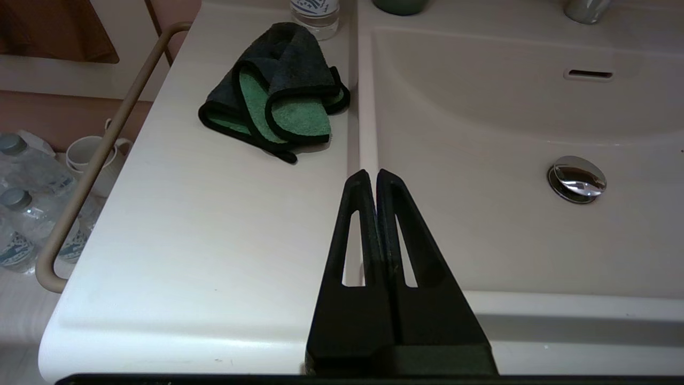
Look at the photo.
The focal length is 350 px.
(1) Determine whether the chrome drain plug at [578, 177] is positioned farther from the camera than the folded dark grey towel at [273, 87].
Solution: yes
